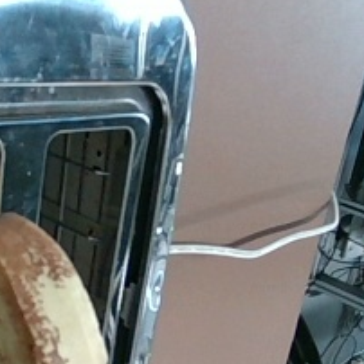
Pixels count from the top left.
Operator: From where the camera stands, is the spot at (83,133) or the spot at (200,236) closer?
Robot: spot at (83,133)
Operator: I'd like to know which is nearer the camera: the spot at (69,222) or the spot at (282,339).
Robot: spot at (69,222)
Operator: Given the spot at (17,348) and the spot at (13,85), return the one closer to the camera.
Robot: spot at (17,348)
